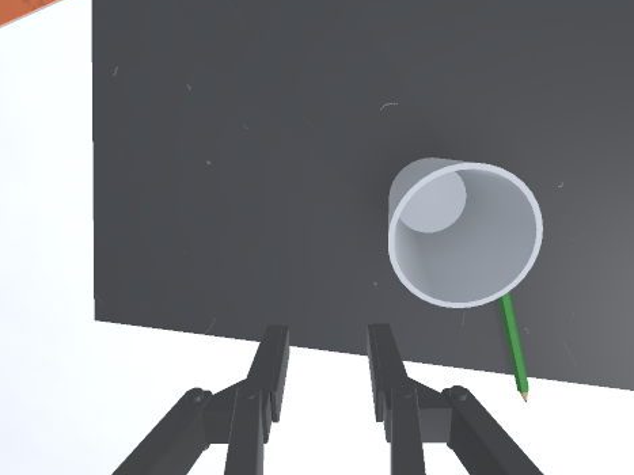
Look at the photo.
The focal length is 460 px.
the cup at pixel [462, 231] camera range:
11.4 inches
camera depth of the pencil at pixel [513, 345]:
12.9 inches
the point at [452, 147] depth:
11.4 inches
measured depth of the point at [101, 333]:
13.4 inches
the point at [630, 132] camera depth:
11.2 inches
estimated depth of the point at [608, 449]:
14.4 inches
